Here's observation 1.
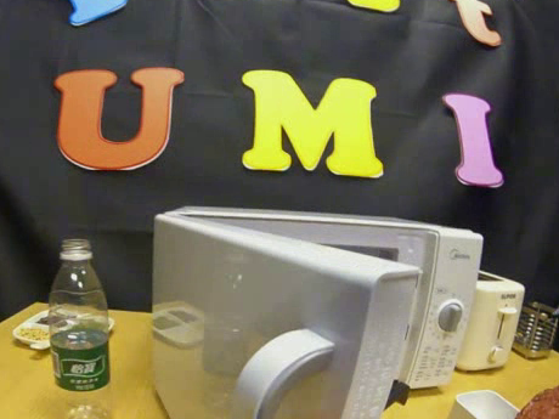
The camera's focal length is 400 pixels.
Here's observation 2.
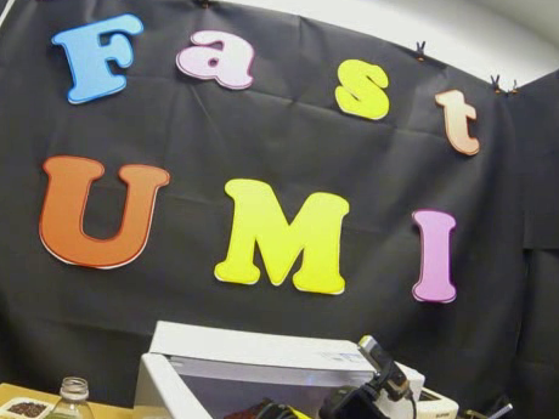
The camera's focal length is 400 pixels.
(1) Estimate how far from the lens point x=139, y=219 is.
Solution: around 83.7cm
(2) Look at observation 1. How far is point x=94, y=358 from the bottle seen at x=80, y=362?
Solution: around 1.3cm
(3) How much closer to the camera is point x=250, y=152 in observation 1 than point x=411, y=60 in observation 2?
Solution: 42.3cm
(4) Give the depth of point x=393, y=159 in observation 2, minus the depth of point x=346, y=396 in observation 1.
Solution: 98.1cm
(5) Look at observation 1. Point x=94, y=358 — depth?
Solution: around 29.3cm
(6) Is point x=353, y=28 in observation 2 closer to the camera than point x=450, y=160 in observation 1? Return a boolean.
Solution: false
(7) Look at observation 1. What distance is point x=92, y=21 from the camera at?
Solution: around 79.4cm
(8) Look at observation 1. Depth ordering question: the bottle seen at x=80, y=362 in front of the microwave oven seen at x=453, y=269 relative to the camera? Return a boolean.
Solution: true
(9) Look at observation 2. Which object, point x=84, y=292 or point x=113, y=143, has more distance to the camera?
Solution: point x=113, y=143
